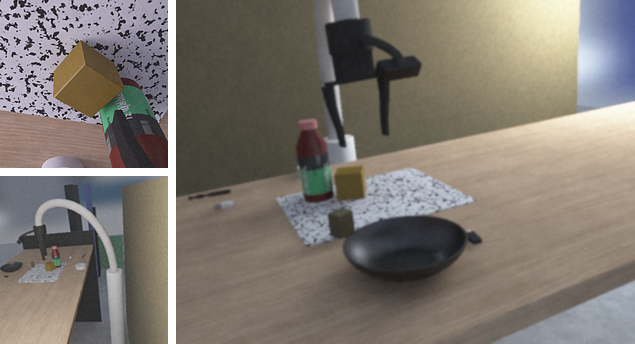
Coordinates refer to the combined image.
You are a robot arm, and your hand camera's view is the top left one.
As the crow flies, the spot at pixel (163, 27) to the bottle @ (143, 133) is 11 cm.
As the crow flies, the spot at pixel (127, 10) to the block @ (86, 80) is 8 cm.
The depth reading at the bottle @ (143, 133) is 19 cm.
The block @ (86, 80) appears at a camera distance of 20 cm.
